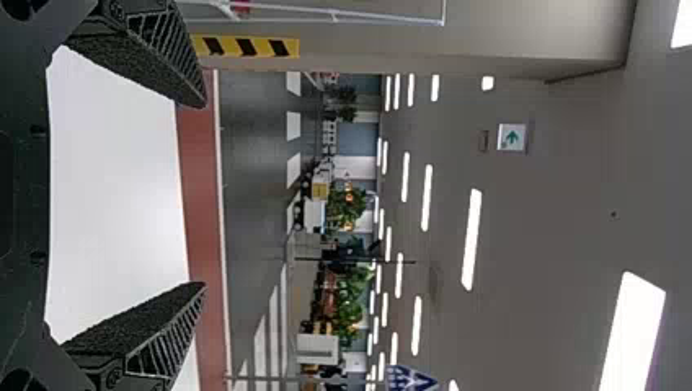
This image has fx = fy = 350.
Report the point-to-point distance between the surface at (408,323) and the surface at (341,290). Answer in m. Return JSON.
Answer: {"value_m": 2.53}
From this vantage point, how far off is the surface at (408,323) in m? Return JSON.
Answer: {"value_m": 7.41}
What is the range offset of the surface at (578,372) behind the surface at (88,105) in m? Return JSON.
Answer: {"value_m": 2.02}
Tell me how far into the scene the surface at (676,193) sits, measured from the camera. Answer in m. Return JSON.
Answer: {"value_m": 1.73}
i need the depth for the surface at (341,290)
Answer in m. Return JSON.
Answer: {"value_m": 9.50}
